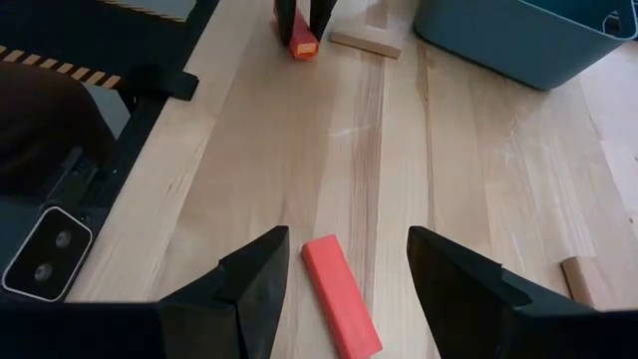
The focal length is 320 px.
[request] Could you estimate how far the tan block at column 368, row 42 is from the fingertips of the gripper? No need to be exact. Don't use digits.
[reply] Twenty-eight centimetres
